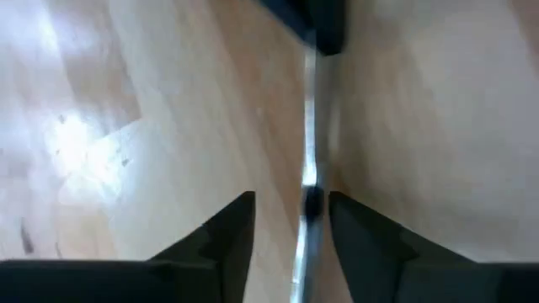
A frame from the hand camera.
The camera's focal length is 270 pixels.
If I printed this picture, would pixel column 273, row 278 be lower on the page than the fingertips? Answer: Yes.
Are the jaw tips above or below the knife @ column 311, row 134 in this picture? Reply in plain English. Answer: In the picture, the jaw tips are below the knife @ column 311, row 134.
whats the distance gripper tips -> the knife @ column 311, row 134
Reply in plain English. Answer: Distance from the claw tips to the knife @ column 311, row 134 is estimated at 3.0 centimeters.
